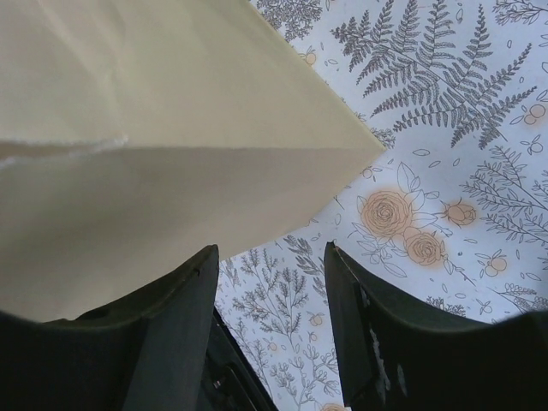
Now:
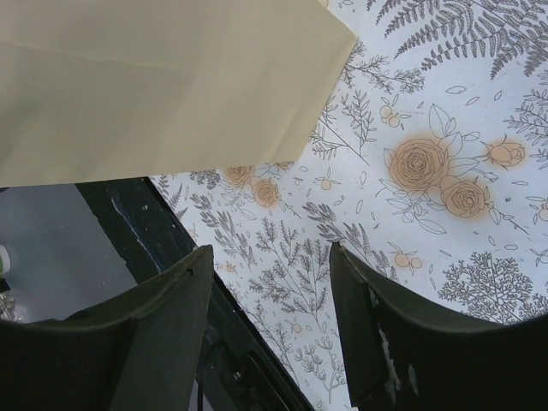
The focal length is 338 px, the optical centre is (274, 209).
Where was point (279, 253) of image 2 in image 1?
[261, 277]
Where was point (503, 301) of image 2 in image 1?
hidden
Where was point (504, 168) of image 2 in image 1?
[458, 226]
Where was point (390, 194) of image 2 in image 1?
[361, 237]
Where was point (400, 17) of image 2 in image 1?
[377, 82]
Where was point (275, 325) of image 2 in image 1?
[254, 342]
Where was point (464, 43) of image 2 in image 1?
[430, 112]
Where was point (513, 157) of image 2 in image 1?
[466, 218]
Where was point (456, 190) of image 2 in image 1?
[417, 240]
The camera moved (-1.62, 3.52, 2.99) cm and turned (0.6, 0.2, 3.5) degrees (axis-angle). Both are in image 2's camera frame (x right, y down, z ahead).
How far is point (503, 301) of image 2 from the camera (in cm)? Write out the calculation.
Same point in image 1: hidden, so can't triangulate
Depth ≈ 24.2 cm
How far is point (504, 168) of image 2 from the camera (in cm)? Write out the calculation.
Same point in image 1: (458, 226)
Lens distortion: small
Corrected for the turn = (458, 226) rotated by (-0.6, -0.2, -3.5) degrees = (457, 218)
Parallax in y = 218 - 168 = 50 px
Pixels from centre = 218 - 209 = 9 px
Depth = (focal length * move down - pixels from centre * move ahead) / parallax = (338 * 3.52 - 9 * 2.99) / 50 = (1189.76 - 26.91) / 50 = 1162.85 / 50 = 23.3 cm
